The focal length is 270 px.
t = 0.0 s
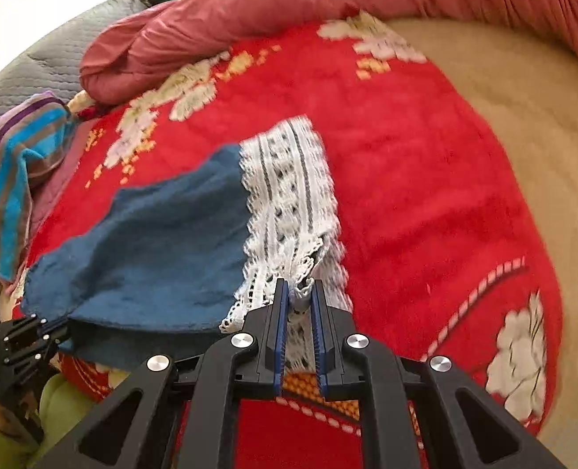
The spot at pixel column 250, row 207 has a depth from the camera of 215 millimeters.
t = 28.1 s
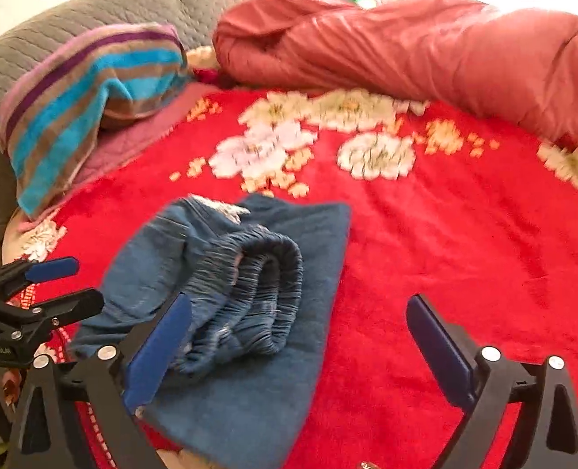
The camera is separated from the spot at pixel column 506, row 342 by 141 millimeters.
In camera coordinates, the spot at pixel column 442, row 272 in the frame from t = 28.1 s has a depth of 203 millimeters.
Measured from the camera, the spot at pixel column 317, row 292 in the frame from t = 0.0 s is 111 millimeters away.
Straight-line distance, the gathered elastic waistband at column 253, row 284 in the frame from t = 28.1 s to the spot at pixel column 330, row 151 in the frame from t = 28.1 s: 241 millimeters.
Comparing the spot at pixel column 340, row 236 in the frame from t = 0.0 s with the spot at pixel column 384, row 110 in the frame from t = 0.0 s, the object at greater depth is the spot at pixel column 384, row 110 in the frame from t = 0.0 s.
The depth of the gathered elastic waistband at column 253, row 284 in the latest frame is 177 millimeters.
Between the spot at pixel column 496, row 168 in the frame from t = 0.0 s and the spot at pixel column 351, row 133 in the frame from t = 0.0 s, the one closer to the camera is the spot at pixel column 496, row 168 in the frame from t = 0.0 s.
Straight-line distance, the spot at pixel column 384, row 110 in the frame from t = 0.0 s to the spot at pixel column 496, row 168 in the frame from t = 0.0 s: 123 millimeters.
